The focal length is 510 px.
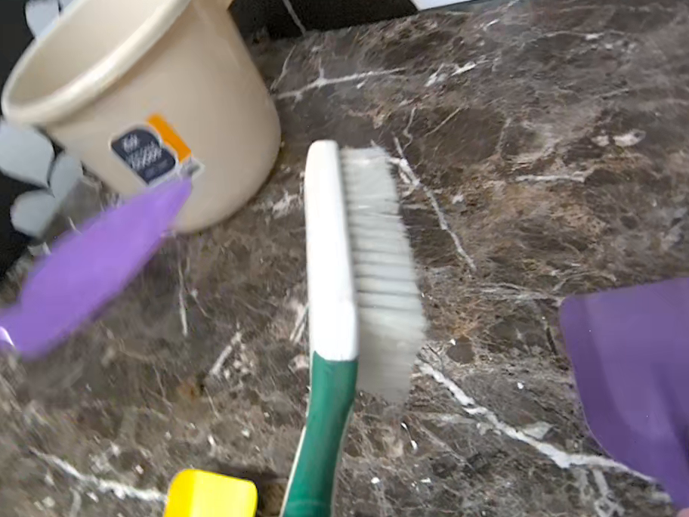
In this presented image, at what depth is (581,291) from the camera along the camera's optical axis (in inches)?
12.31

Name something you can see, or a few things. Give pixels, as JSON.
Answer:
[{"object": "white-bristled brush", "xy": [354, 262]}]

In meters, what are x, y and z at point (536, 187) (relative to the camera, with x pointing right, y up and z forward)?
(0.128, 0.045, 0.367)

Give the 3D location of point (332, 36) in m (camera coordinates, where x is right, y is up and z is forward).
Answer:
(-0.017, 0.239, 0.598)

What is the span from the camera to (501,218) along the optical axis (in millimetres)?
363

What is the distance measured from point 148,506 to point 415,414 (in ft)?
0.655

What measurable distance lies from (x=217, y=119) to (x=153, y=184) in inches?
2.99

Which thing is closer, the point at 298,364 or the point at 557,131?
the point at 298,364

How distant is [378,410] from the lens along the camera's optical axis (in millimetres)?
318

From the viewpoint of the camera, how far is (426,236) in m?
0.380

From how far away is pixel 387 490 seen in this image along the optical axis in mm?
289

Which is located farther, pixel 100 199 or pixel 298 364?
pixel 100 199

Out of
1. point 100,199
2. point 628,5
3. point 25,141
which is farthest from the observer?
point 25,141

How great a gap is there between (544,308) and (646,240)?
0.066 metres

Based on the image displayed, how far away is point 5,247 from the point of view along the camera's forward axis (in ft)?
2.185

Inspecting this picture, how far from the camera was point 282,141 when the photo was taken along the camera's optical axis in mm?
525

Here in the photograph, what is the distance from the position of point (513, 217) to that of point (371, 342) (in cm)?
26.1

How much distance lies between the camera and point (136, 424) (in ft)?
1.274
